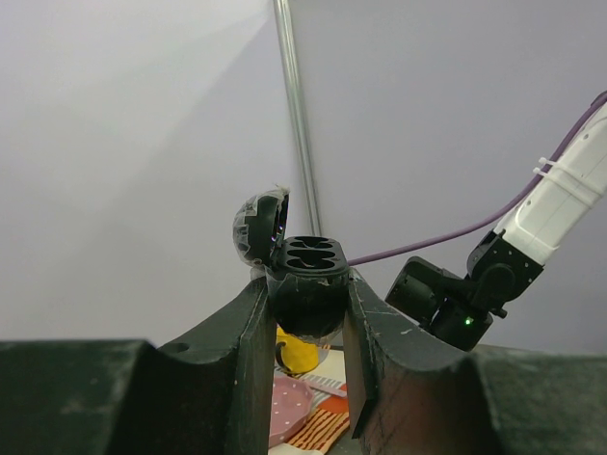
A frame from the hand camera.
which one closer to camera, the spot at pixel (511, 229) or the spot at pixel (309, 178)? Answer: spot at pixel (511, 229)
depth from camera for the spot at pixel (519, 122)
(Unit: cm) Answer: 72
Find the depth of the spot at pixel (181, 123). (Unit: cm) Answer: 82
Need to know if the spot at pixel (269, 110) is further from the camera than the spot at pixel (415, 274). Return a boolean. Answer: True
